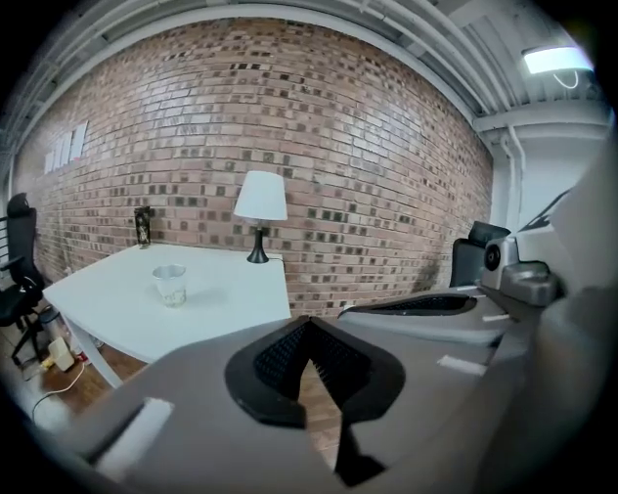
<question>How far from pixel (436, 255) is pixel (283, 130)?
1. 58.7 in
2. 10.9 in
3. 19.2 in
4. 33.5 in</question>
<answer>1</answer>
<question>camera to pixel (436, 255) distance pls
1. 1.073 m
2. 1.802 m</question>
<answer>1</answer>
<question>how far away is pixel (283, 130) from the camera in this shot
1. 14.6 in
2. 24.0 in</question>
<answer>2</answer>
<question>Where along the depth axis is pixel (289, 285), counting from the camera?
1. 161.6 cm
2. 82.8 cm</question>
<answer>2</answer>
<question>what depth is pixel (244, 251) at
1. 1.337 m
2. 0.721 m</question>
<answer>2</answer>
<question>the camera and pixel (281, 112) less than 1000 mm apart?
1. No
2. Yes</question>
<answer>2</answer>
